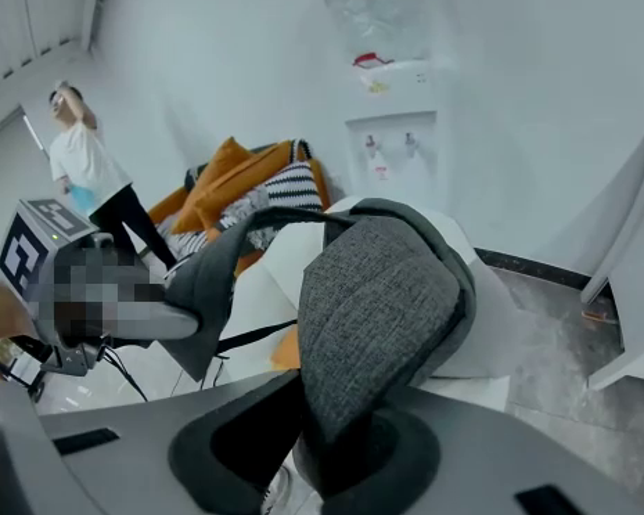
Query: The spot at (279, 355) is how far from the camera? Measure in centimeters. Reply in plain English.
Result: The spot at (279, 355) has a depth from the camera of 62.7cm.
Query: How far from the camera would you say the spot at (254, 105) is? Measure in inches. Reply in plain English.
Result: In camera coordinates, the spot at (254, 105) has a depth of 38.6in.
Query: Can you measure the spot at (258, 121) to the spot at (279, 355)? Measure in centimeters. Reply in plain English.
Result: The spot at (258, 121) and the spot at (279, 355) sit about 119.9cm from each other.
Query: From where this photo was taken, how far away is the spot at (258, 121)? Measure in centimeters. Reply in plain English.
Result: The spot at (258, 121) sits 104.6cm from the camera.
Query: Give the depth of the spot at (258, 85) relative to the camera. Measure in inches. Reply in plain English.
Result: The depth of the spot at (258, 85) is 34.4in.
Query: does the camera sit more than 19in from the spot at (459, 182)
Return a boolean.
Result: true
